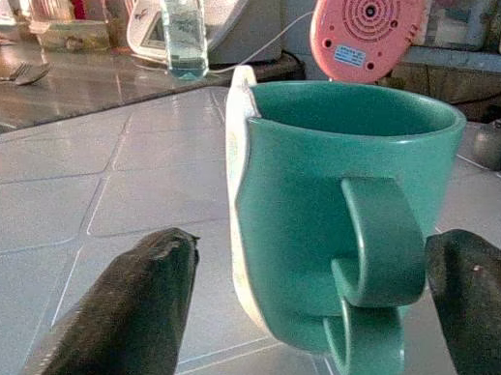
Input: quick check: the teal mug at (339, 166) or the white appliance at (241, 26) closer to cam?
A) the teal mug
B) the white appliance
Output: A
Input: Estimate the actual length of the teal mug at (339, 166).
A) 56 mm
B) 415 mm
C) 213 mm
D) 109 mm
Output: D
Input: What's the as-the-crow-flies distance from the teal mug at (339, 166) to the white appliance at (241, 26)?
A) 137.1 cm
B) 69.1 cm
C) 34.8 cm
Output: B
